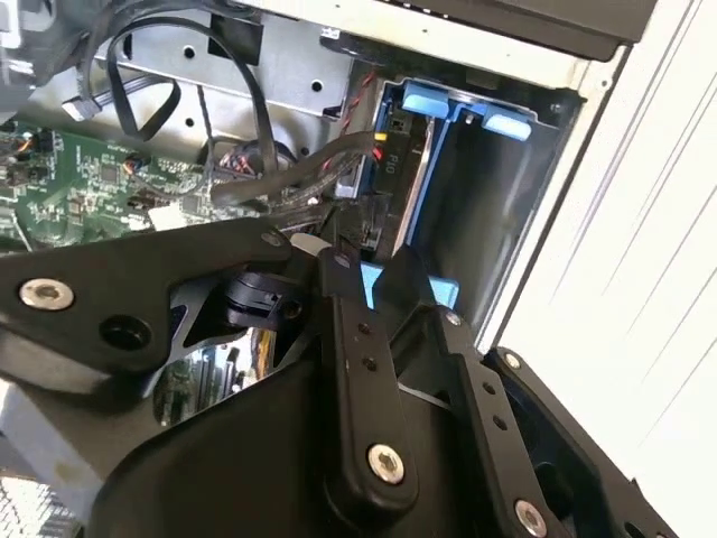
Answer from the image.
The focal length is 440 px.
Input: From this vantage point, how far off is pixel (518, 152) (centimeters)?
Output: 20.6 cm
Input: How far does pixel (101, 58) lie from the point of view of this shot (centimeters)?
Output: 20.6 cm
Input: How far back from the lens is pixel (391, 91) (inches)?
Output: 6.5 in
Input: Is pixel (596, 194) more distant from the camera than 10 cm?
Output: Yes
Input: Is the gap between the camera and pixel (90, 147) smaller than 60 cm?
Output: Yes
